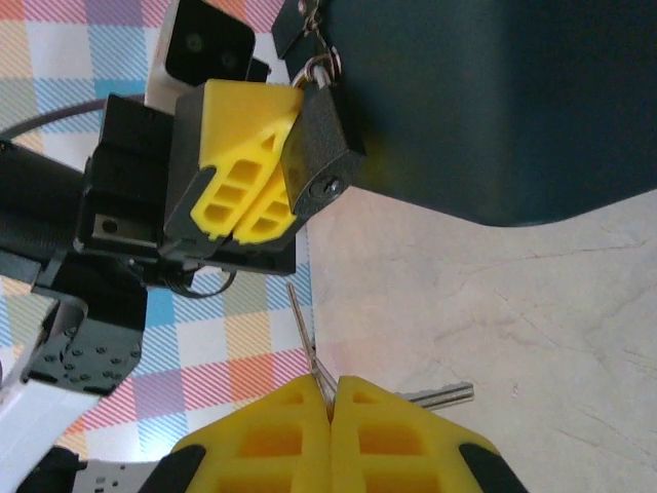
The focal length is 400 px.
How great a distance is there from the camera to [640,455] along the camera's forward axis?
0.605 ft

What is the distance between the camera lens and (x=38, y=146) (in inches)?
25.66

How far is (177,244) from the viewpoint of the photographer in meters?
0.162

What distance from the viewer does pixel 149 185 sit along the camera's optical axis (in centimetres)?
17.4

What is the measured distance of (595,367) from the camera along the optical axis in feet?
0.659

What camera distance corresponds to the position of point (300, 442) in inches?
2.73

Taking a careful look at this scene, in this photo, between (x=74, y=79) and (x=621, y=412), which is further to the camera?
(x=74, y=79)

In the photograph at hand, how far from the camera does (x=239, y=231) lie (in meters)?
0.166

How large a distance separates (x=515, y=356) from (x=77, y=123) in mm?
726

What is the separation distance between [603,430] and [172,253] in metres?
0.224

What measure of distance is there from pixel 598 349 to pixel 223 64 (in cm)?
23.8

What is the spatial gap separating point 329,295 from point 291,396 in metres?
0.566

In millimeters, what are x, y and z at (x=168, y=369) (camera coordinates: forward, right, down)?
(752, -290, 227)

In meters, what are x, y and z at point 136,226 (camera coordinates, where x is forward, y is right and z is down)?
(0.173, -0.081, -0.009)

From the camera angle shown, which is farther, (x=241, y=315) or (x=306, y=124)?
(x=241, y=315)

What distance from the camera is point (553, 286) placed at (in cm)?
22.1

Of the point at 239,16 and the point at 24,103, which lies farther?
the point at 239,16
